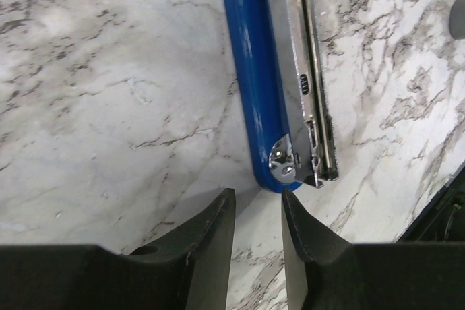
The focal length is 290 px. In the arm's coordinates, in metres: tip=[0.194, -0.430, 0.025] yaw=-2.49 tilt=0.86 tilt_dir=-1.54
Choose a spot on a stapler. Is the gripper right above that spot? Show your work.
Stapler: pixel (271, 23)
Going straight down, the gripper lands at: (246, 189)
Gap right in the picture ≈ 0.005 m
Gap up in the picture ≈ 0.082 m
Picture right, in the arm's axes = (cos(yaw), sin(yaw)) = (cos(-2.49), sin(-2.49)) = (-0.795, -0.606)
Picture up, in the arm's axes = (-sin(yaw), cos(yaw)) = (0.606, -0.795)
Move = gap right × picture right + gap up × picture up = 0.005 × (-0.795, -0.606) + 0.082 × (0.606, -0.795) = (0.046, -0.068) m
Goal = tip + move = (0.194, -0.430) + (0.046, -0.068) = (0.240, -0.498) m
Length of the move = √(0.046² + (-0.068)²) = 0.082 m
Lined up (within 0.02 m)? 0.082 ≥ 0.02, so no
